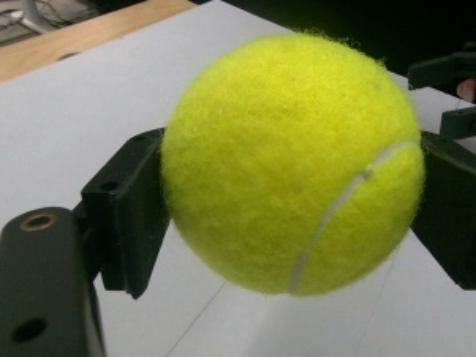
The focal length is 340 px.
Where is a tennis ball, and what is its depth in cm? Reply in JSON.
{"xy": [293, 161], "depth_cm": 5.8}
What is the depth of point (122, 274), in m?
0.072
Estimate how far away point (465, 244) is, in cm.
7.2
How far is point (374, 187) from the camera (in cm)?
6.1
